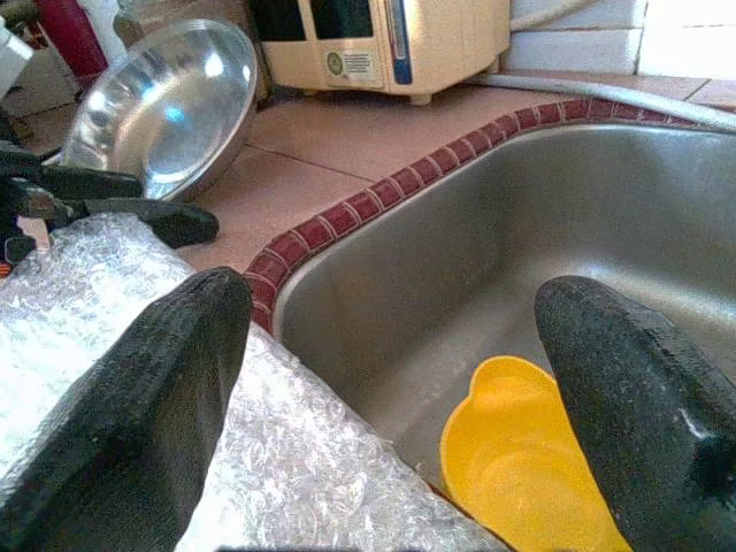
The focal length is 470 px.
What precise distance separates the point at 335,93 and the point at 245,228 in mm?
272

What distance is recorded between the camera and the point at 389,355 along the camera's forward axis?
0.330 meters

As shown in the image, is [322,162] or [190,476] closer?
[190,476]

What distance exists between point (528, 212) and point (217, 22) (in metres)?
0.280

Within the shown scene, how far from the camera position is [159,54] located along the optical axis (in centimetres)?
36.0

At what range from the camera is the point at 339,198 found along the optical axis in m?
0.296

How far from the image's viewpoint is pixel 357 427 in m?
0.110

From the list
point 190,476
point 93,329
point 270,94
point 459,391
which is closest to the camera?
point 190,476

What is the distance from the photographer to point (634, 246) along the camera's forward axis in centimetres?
36.7

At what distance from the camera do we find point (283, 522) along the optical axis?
94mm

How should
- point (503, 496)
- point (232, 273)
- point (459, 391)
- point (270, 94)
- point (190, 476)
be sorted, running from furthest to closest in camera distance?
point (270, 94), point (459, 391), point (503, 496), point (232, 273), point (190, 476)

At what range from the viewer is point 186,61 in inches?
14.16

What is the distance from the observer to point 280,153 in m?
0.384

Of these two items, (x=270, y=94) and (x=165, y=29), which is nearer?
(x=165, y=29)

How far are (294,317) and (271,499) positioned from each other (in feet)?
0.484

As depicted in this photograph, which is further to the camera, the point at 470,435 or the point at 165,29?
the point at 165,29

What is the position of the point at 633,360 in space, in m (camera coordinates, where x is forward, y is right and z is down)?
(0.068, 0.040, 0.014)

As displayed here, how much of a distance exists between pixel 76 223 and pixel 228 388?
0.144m

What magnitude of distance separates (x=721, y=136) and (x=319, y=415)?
327 millimetres

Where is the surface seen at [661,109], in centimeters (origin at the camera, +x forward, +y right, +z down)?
(32.2, 21.0, -11.1)

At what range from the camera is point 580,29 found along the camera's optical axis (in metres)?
0.409

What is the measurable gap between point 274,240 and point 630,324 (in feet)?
0.689

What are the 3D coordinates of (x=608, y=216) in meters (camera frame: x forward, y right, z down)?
(0.369, 0.197, -0.041)
